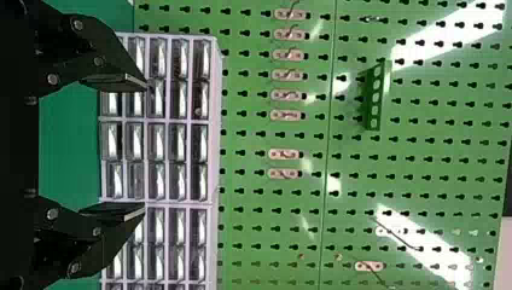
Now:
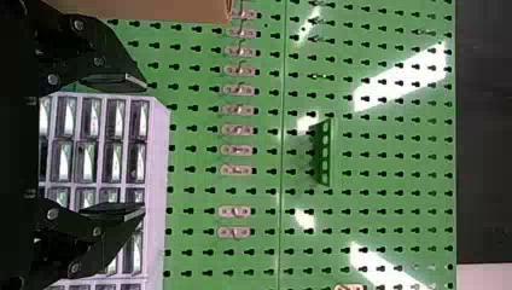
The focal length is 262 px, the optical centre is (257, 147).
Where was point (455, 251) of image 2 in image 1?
[502, 201]
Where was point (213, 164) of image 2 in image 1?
[263, 109]
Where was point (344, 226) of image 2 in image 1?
[389, 172]
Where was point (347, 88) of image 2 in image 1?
[401, 32]
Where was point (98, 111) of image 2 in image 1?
[164, 51]
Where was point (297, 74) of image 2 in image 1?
[349, 17]
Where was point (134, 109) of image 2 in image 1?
[197, 49]
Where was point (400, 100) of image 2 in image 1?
[458, 44]
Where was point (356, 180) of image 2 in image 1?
[404, 127]
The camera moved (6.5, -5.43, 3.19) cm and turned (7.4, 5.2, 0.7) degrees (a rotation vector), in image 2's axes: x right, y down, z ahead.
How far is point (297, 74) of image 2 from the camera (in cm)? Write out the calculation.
In image 1: (349, 17)
Lens distortion: small
Corrected for the turn = (349, 17) rotated by (-7.4, -5.2, -0.7) degrees = (318, 59)
Parallax in x = 318 - 297 = 21 px
Pixels from centre = 318 - 257 = 61 px
Depth = (focal length · move right - pixels from centre · move ahead) / parallax = (262 · 6.5 - 61 · 3.19) / 21 = (1703 - 194.59) / 21 = 1508.41 / 21 = 71.8 cm
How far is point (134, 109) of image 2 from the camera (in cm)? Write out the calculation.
In image 1: (197, 49)
Lens distortion: small
Corrected for the turn = (197, 49) rotated by (-7.4, -5.2, -0.7) degrees = (173, 85)
Parallax in x = 173 - 134 = 39 px
Pixels from centre = 173 - 257 = -84 px
Depth = (focal length · move right - pixels from centre · move ahead) / parallax = (262 · 6.5 - (-84) · 3.19) / 39 = (1703 - (-267.96)) / 39 = 1970.96 / 39 = 50.5 cm
